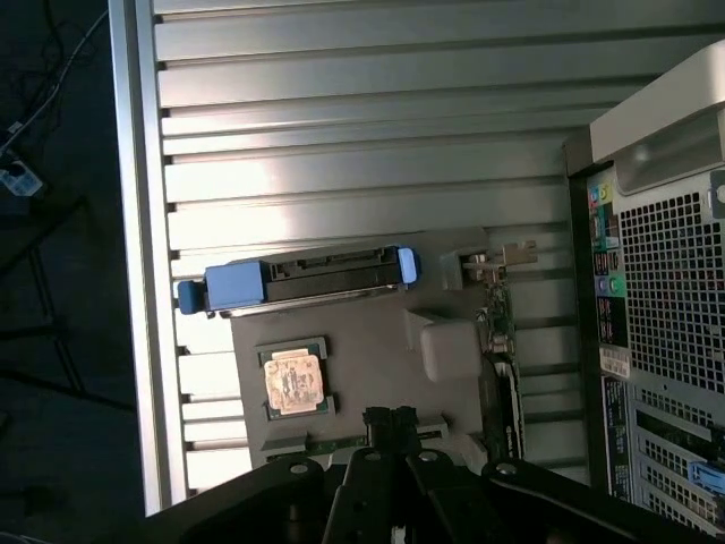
| estimated depth of the surface at (696, 254) | 24.5 cm |
| the surface at (146, 158) camera range | 37.1 cm |
| 3D distance between the surface at (146, 158) and the surface at (213, 164) | 5.7 cm |
| distance the surface at (581, 91) to the surface at (527, 162) | 7.7 cm |
